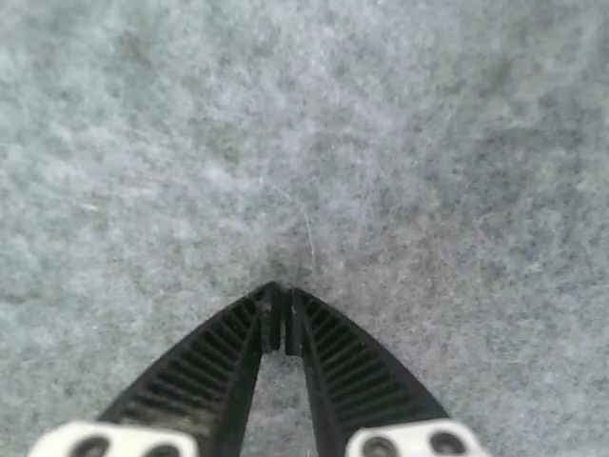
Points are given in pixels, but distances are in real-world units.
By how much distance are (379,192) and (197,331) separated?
2.25 inches

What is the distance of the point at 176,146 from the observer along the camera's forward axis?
106mm

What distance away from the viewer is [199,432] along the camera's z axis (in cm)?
7.6

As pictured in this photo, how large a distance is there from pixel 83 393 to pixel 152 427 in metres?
0.058

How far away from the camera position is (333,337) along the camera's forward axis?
0.104 m

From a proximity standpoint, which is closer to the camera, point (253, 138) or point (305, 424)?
point (253, 138)

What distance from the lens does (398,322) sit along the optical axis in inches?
4.88

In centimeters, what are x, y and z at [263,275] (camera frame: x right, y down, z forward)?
(-1.4, 1.3, 11.6)

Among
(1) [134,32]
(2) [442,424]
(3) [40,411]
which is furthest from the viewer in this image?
(3) [40,411]

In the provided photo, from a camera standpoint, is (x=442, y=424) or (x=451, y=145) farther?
(x=451, y=145)

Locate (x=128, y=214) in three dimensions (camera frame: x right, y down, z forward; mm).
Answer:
(-47, -4, 109)

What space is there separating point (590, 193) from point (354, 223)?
0.215 ft

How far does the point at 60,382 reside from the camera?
0.120 m

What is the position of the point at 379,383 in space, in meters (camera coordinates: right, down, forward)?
(0.014, 0.032, 0.090)

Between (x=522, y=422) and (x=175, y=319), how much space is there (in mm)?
113

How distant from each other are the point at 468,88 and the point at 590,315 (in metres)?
0.078

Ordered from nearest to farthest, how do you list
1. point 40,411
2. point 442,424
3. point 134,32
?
point 442,424 → point 134,32 → point 40,411

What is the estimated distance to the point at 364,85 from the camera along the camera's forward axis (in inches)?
4.18

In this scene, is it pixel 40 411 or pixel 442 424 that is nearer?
pixel 442 424

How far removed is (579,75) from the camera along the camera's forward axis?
10.9 cm

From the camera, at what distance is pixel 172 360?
92 mm

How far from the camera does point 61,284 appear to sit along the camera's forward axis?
0.112 m

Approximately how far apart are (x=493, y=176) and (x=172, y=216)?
0.085 meters
